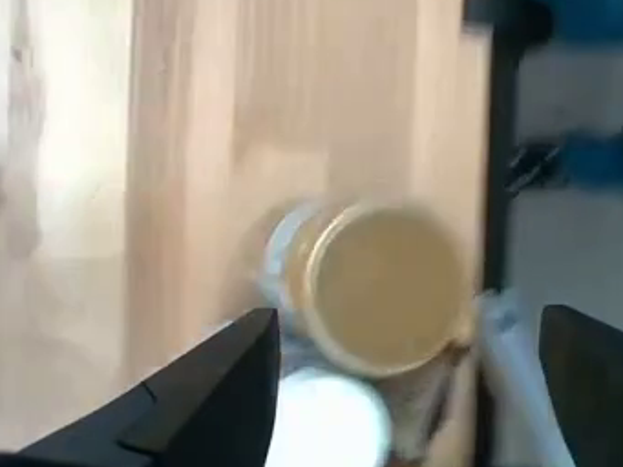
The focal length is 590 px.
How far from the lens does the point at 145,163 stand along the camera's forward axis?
0.271 m

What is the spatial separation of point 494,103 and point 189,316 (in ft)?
0.645

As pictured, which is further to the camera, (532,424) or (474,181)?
(474,181)

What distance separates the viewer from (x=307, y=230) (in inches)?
7.90

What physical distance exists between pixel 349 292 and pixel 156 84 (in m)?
0.146

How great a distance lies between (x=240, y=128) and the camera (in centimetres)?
28.2

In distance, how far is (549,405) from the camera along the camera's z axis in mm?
284

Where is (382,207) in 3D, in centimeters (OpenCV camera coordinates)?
(2.3, -0.8, 18.6)

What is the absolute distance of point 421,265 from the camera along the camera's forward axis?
7.49 inches

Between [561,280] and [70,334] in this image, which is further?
[561,280]

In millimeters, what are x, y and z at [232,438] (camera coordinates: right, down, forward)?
(-11, 29, 84)

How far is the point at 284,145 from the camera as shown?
0.288 metres

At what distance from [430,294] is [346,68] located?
14.7cm

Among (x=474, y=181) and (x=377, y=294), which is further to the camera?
(x=474, y=181)

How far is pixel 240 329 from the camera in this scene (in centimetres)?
9.4

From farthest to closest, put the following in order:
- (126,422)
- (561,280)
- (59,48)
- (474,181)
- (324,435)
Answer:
(561,280)
(474,181)
(59,48)
(324,435)
(126,422)

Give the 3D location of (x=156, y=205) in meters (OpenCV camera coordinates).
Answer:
(-0.070, -0.013, 0.273)

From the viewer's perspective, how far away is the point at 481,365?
12.82 inches

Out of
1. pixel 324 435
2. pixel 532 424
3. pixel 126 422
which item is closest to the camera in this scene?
pixel 126 422

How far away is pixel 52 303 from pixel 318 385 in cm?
13.9

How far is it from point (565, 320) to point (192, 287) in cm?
21.0

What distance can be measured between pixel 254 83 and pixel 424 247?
5.31 inches

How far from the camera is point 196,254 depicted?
0.916ft
